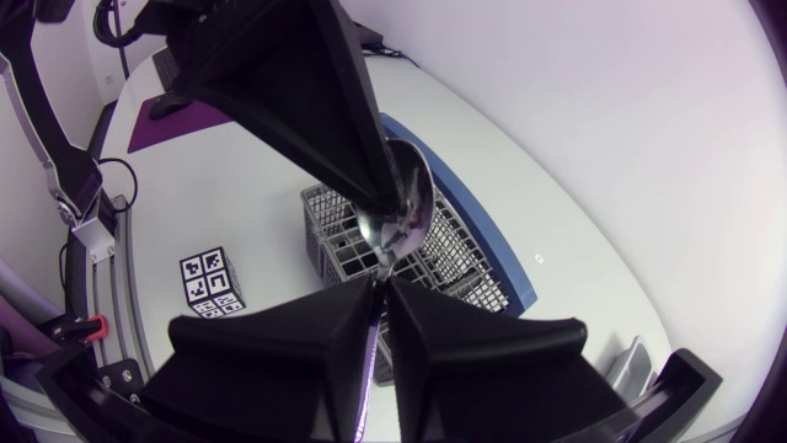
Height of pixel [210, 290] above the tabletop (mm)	60
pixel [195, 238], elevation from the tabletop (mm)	0
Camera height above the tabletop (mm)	344
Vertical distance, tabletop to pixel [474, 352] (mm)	305
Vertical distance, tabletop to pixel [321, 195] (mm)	118
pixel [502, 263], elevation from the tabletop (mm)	214
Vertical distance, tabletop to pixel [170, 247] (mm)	0
